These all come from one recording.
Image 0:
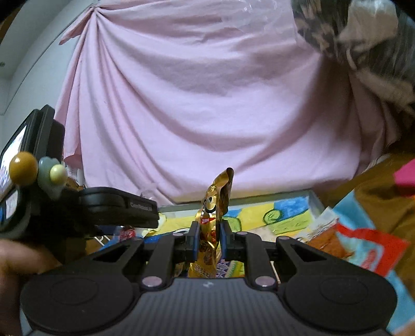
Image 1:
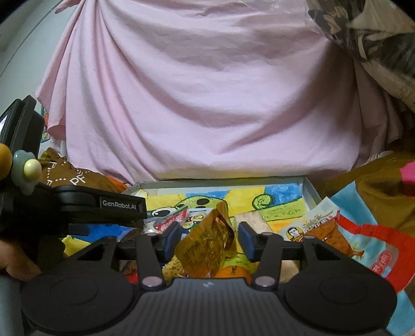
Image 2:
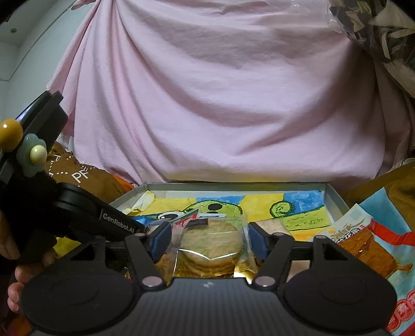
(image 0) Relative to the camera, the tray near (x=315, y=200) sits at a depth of 29.3 cm.
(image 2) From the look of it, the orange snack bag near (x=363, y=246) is 10.4 cm from the camera.
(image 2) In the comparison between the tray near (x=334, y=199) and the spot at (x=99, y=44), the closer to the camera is the tray near (x=334, y=199).
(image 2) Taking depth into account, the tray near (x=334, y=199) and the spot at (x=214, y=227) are 19.9 cm apart.
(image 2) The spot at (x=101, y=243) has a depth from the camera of 7.6 cm.
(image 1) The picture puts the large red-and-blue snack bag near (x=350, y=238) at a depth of 11.6 cm.
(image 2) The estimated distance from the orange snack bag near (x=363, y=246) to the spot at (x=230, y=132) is 27.7 cm.
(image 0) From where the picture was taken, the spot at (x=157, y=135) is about 45.3 cm away.
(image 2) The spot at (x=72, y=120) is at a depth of 47.5 cm.
